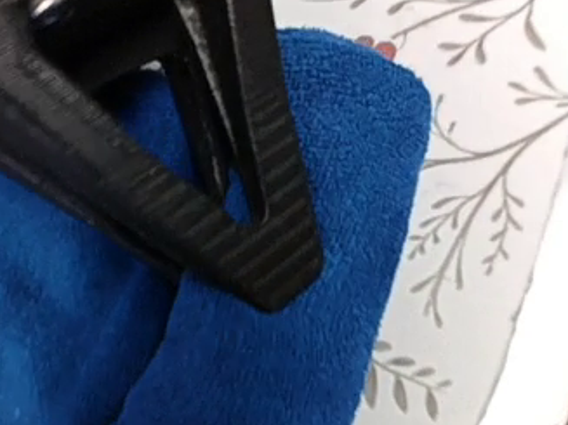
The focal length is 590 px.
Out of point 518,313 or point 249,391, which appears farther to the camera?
point 518,313

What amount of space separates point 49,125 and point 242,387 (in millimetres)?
52

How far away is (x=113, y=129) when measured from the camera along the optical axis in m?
0.088

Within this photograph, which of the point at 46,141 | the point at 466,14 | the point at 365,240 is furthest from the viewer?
the point at 466,14

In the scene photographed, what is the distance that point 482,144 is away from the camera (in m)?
0.141

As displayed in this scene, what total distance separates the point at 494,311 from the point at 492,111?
0.167 feet

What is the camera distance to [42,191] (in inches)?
4.25

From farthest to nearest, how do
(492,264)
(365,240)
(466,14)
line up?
(466,14) → (492,264) → (365,240)

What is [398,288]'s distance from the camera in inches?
5.16

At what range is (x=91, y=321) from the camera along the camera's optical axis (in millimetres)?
132

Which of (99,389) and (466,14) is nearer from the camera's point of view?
(99,389)

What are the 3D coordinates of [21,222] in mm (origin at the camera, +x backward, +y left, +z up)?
(-145, 69, -2)

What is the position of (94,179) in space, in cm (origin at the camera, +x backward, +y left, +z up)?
(-8.8, 2.9, 0.5)

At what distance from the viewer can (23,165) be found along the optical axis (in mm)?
104

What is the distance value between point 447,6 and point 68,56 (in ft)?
0.347

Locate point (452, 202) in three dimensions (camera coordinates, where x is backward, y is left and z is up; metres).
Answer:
(-0.137, -0.040, 0.003)

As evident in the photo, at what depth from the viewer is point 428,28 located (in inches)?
6.13

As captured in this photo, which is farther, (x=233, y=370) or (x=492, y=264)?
(x=492, y=264)

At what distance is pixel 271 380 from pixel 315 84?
5.5cm

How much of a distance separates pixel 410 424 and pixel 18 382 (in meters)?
0.093

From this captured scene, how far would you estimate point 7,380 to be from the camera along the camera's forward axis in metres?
0.130

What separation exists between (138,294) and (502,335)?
0.083 m

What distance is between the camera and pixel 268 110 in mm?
102
